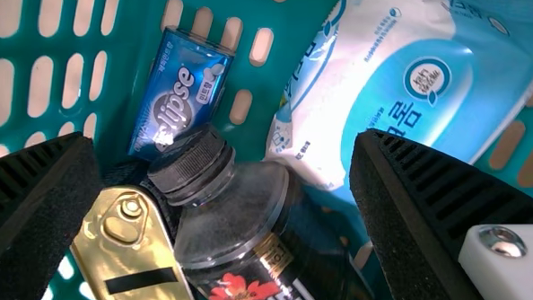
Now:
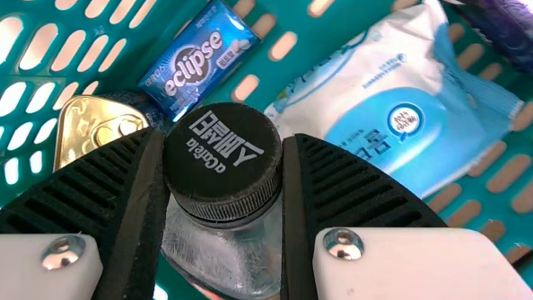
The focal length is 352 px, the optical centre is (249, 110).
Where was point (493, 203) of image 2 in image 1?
out of view
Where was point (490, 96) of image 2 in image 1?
[517, 9]
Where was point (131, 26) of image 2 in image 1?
[92, 99]
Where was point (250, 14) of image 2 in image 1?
[212, 30]
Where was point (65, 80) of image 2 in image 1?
hidden
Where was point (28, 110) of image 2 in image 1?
hidden
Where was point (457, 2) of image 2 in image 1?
out of view
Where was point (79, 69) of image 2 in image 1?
hidden
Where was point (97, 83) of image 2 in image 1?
hidden
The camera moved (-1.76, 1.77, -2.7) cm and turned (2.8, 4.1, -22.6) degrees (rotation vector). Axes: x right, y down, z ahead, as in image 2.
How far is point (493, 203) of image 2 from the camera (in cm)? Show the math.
Match in image 1: out of view, so can't triangulate
Depth ≈ 17.7 cm
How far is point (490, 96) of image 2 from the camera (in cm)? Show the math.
Match in image 1: (517, 9)
Lens distortion: small
Without the rotation = (517, 9) rotated by (-2.8, -4.1, 22.6) degrees = (492, 131)
Disparity in y = 131 − 96 = 35 px
Pixels from centre = 131 − 110 = 21 px
Depth = (focal length × move down − pixels from centre × move ahead) / disparity = (352 × 1.77 − 21 × (-2.7)) / 35 = (623.04 − (-56.7)) / 35 = 679.74 / 35 = 19.4 cm
